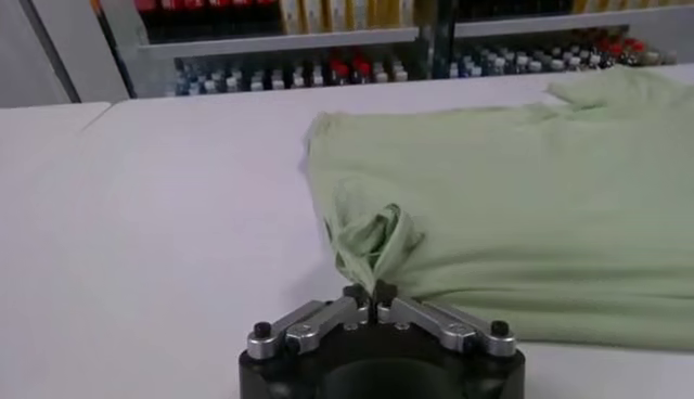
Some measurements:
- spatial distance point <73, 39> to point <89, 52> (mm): 72
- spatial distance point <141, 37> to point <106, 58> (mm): 761
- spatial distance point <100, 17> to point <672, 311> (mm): 1300
